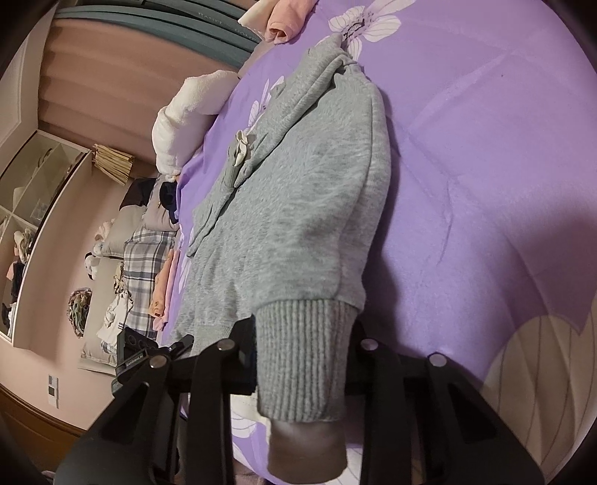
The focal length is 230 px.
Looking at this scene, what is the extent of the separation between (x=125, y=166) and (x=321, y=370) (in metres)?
2.031

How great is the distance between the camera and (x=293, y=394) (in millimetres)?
61

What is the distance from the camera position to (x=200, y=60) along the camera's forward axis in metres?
0.967

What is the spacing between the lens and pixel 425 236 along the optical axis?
0.083 metres

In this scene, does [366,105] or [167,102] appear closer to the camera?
[366,105]

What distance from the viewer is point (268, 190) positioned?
8.95 inches

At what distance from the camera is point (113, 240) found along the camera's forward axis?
3.928ft

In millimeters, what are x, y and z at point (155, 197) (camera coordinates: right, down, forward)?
(-816, -261, 1098)

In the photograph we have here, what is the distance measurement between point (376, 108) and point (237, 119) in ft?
1.843

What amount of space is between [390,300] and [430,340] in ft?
0.081

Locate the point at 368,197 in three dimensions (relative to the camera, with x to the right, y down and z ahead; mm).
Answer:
(31, -21, 99)

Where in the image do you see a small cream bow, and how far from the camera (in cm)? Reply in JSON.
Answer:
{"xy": [243, 146], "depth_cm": 32.6}

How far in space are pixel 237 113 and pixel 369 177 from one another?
1.965ft

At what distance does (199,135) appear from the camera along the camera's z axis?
65.9 centimetres

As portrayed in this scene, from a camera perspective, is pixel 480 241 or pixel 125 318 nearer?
pixel 480 241

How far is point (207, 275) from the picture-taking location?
275 mm

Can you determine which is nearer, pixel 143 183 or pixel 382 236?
pixel 382 236

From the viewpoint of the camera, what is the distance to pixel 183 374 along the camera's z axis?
0.065 meters
